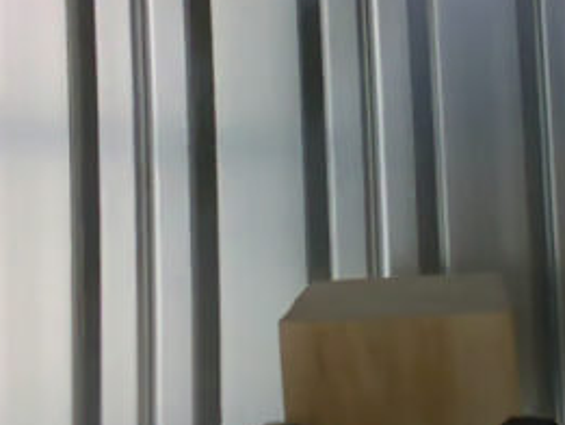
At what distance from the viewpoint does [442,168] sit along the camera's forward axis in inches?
13.59

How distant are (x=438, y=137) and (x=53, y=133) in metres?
0.13

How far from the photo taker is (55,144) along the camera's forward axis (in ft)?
1.16

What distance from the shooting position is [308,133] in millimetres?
348

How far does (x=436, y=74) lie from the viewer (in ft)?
1.14

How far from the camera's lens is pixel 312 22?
0.35 m

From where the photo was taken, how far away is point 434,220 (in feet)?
1.13

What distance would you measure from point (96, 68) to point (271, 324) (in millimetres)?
108

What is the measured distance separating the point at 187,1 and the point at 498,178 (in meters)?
0.13

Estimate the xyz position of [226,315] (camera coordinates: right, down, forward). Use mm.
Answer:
(-19, 36, 348)

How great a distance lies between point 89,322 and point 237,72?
0.10 meters

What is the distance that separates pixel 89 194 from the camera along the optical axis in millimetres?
352

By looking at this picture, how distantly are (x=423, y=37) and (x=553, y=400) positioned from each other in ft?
0.45

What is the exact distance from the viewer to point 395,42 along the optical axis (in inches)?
13.69

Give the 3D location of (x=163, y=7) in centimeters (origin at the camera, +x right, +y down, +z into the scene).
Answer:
(-4.2, -7.3, 35.3)

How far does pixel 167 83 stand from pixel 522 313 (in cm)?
14.9

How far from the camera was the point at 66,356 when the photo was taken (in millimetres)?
351

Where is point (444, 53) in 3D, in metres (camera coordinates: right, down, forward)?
(0.058, -0.057, 0.346)
